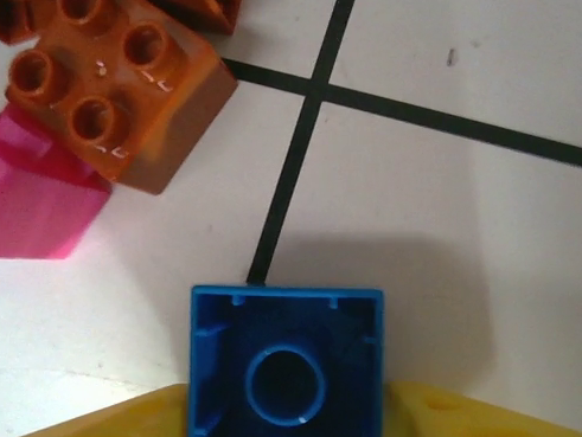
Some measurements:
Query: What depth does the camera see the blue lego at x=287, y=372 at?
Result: 8.4 centimetres
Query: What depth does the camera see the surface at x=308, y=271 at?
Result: 9.7 centimetres
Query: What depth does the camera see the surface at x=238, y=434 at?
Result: 8.3 centimetres
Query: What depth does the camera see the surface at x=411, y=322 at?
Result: 9.3 centimetres
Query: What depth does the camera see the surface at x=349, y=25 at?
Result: 10.1 centimetres
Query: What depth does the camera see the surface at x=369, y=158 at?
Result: 9.8 centimetres
